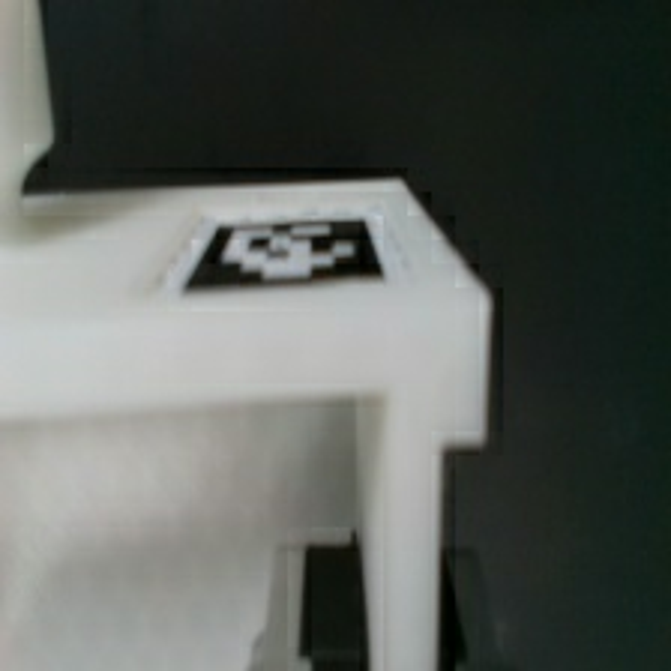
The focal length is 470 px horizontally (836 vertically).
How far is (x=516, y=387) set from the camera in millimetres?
150

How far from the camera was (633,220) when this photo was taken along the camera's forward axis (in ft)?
0.470

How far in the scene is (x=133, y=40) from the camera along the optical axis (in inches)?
5.02

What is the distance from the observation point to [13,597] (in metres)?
0.092

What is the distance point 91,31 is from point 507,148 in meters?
0.117

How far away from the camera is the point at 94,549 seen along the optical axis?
9.1 centimetres

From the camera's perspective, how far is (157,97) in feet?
0.426

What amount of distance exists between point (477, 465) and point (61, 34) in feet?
0.459

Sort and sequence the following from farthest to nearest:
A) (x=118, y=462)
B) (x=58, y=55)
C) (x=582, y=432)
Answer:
(x=582, y=432), (x=58, y=55), (x=118, y=462)

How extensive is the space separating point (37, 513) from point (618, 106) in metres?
0.157

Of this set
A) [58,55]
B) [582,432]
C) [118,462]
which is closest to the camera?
[118,462]

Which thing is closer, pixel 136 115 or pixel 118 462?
pixel 118 462

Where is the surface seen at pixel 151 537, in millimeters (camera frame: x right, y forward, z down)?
(-36, 91, 22)

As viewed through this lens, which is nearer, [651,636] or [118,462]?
[118,462]

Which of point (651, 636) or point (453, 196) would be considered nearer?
point (453, 196)

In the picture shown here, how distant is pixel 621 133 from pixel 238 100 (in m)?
0.111

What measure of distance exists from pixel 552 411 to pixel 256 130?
0.342 feet

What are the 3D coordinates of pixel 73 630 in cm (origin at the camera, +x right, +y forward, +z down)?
(-5.3, 9.3, 3.3)

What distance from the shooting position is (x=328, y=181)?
0.137m

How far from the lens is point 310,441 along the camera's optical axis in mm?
90

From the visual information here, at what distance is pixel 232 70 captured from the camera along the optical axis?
0.427 ft

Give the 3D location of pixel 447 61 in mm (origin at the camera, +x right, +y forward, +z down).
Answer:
(30, 133, -42)

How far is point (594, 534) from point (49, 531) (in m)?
0.158
